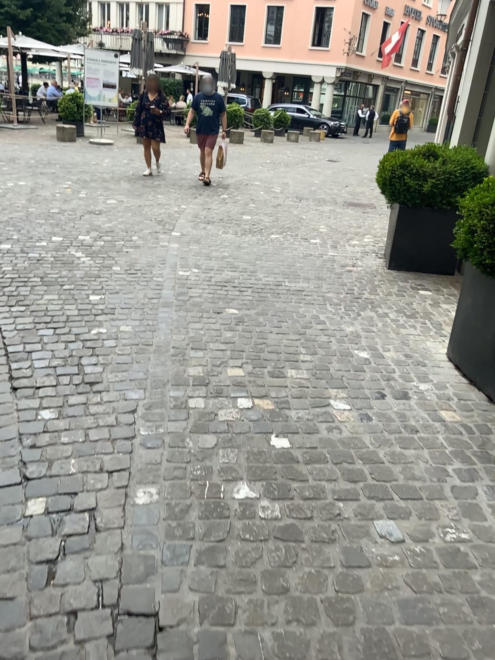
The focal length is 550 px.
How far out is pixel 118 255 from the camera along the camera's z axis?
475 centimetres

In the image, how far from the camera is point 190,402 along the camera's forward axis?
8.41 feet

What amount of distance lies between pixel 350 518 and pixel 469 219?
1.76m

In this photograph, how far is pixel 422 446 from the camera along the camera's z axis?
7.70 ft

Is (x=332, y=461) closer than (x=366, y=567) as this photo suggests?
No

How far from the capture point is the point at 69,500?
6.11ft

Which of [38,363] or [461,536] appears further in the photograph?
[38,363]

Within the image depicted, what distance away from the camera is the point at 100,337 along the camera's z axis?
10.4ft

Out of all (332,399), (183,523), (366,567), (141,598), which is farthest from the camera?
(332,399)

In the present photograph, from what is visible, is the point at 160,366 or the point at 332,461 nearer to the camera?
the point at 332,461

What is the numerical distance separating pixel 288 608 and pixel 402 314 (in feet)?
9.06

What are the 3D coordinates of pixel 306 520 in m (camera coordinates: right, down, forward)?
(0.20, 0.67, 1.85)

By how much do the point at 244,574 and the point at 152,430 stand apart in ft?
2.79

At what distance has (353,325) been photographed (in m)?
3.69

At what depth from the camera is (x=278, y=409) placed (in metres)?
2.56

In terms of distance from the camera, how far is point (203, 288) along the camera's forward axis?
4.14 meters

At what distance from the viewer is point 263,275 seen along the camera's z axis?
15.0ft

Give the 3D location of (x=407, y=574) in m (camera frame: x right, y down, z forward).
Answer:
(0.48, 0.76, 1.66)

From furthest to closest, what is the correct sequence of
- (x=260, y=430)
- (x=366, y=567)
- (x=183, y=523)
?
(x=260, y=430) → (x=183, y=523) → (x=366, y=567)

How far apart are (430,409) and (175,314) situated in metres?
1.72

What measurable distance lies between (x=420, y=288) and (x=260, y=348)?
198cm

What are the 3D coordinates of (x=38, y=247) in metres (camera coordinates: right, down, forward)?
(-1.79, -0.65, 4.73)

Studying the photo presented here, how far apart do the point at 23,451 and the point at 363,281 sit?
3.25m
